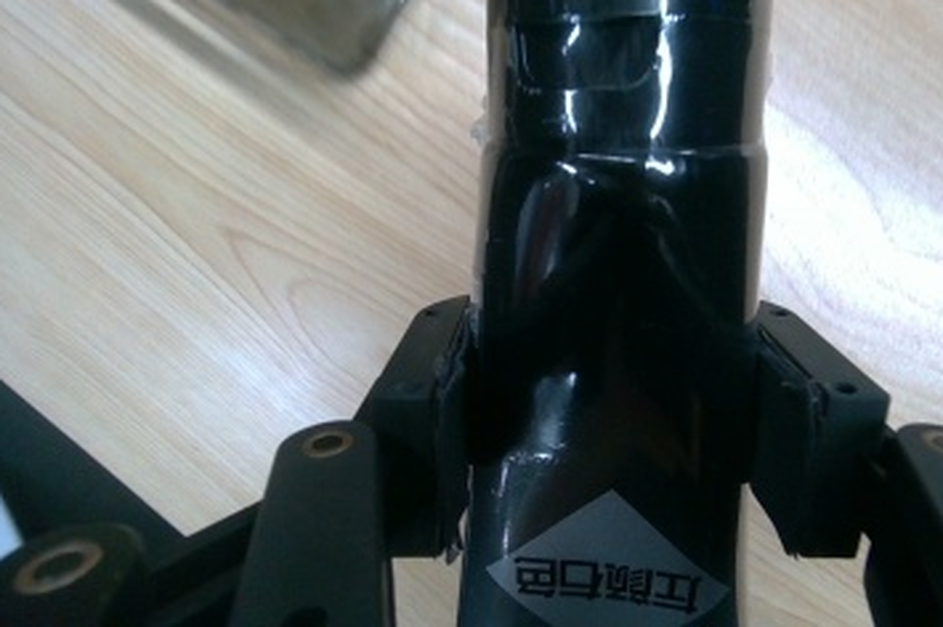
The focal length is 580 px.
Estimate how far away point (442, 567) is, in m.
0.196
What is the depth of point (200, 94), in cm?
19.6
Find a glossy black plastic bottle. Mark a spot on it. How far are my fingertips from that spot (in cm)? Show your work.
Where the fingertips would meet: pixel (597, 341), depth ≈ 11.2 cm
Glossy black plastic bottle: pixel (612, 359), depth ≈ 7.5 cm
Forward = object depth - fingertip depth = 7.5 - 11.2 = -3.7 cm
Right of the fingertips ≈ -0.1 cm
Down from the fingertips ≈ 0.0 cm
Distance = √(forward² + right² + down²) = √((-3.7)² + (-0.1)² + 0.0²) = 3.7 cm
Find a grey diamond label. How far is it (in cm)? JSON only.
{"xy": [601, 572], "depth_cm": 7.8}
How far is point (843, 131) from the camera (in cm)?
16.9
